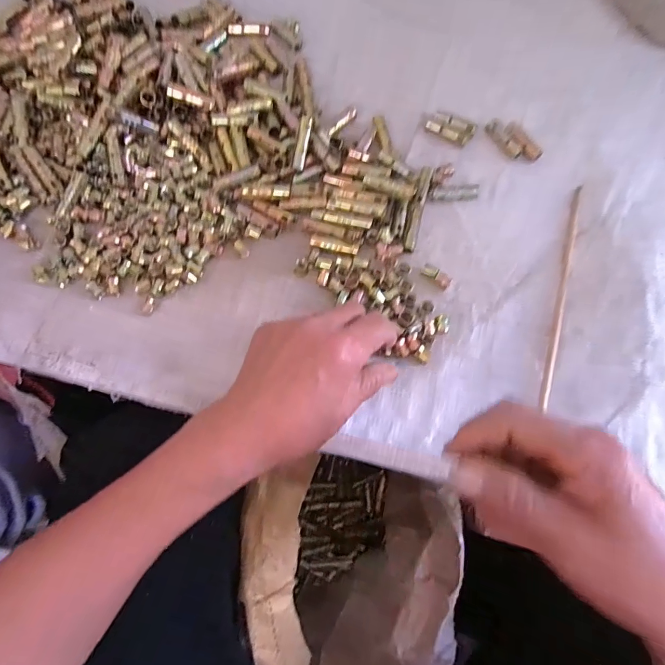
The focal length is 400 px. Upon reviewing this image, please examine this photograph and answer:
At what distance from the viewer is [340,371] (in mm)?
241

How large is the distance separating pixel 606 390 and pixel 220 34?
46.2cm

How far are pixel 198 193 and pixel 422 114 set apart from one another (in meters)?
0.220

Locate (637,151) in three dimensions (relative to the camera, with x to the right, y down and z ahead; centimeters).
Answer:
(27.8, -16.5, 37.5)

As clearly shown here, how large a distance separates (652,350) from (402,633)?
12.31 inches

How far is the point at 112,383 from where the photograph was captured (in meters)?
0.293

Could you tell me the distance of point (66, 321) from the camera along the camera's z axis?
305mm

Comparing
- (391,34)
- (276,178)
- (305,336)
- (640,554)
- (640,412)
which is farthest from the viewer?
(391,34)

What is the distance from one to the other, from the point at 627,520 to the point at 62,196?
0.429 meters

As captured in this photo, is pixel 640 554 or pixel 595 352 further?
pixel 595 352

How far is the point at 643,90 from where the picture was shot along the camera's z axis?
1.308ft

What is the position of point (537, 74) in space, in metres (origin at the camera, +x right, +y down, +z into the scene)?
(0.198, -0.250, 0.391)

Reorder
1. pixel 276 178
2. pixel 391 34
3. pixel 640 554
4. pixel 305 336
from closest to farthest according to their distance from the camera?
1. pixel 640 554
2. pixel 305 336
3. pixel 276 178
4. pixel 391 34

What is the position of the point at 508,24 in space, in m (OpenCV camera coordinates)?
(0.171, -0.300, 0.390)

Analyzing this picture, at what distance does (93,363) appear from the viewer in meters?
0.296

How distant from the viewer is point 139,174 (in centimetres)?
33.9

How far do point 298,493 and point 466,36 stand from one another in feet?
1.483

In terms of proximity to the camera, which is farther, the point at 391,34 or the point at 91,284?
the point at 391,34

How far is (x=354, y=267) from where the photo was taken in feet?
1.070

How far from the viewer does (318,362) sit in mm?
235

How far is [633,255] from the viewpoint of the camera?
33.0 cm

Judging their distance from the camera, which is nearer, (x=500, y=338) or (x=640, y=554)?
(x=640, y=554)

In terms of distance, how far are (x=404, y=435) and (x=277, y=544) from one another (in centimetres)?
13.5
